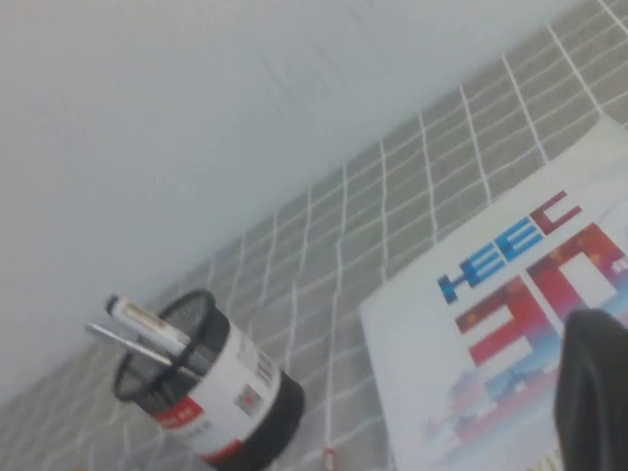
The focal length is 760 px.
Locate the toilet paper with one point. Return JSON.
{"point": null}
